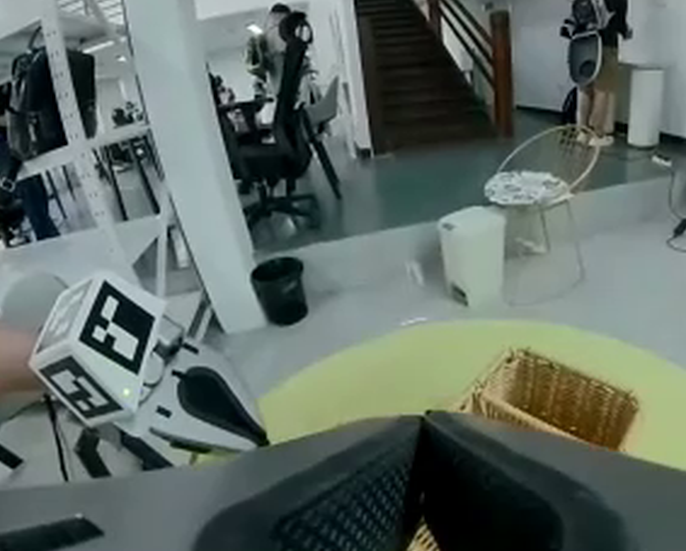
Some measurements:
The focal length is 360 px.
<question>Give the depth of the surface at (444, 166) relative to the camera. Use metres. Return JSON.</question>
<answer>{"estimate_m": 2.64}</answer>
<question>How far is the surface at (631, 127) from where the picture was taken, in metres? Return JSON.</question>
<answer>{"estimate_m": 2.36}</answer>
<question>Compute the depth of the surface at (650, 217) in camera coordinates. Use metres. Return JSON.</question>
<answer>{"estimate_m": 1.90}</answer>
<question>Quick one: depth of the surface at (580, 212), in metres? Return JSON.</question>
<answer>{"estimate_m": 1.86}</answer>
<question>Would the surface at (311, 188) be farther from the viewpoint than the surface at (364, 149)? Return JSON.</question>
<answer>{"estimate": false}</answer>
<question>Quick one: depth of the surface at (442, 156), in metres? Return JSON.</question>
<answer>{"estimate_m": 2.91}</answer>
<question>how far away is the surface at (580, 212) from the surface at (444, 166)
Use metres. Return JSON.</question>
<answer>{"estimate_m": 1.12}</answer>
